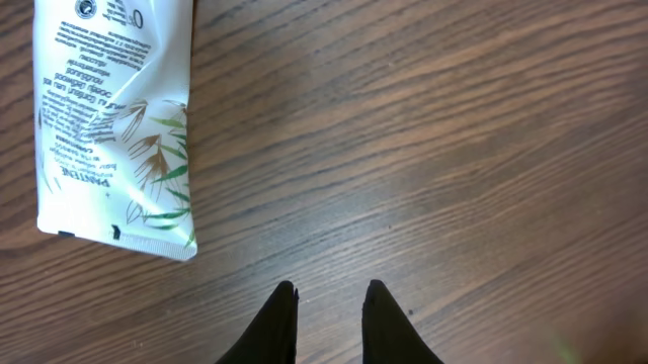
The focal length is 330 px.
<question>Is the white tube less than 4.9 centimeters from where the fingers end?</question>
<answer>no</answer>
